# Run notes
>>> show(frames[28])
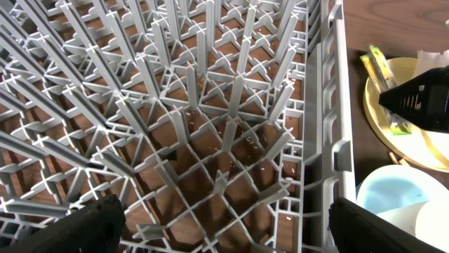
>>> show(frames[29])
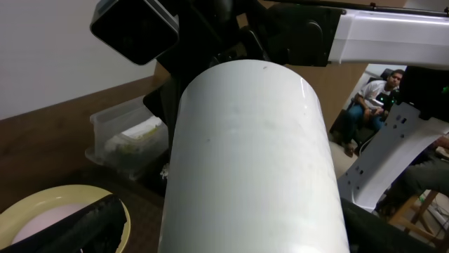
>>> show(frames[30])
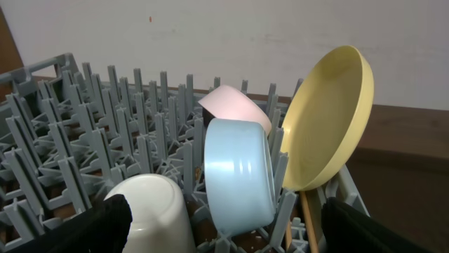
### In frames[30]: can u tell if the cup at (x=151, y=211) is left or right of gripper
Left

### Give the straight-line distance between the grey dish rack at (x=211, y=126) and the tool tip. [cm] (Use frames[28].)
19.4 cm

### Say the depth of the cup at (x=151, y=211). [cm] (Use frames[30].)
15.3 cm

